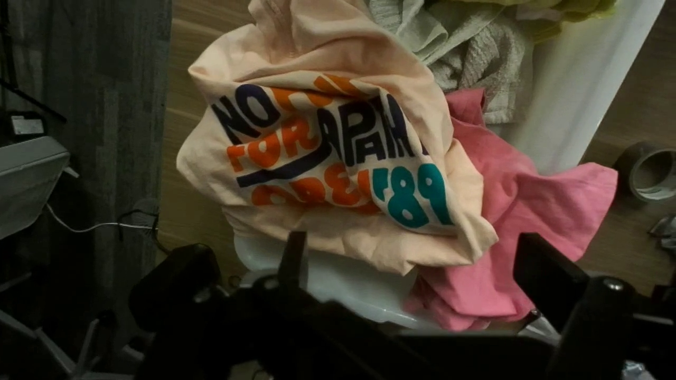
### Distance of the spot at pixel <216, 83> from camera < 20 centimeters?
No.

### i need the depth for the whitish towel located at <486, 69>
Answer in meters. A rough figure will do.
0.35 meters.

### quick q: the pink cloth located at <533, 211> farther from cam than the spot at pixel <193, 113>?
No.

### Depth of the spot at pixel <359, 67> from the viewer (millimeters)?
302 millimeters.

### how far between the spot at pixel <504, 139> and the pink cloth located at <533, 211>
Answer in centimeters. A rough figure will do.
10 centimeters.

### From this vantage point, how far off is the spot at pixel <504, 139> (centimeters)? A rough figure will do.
40 centimeters.

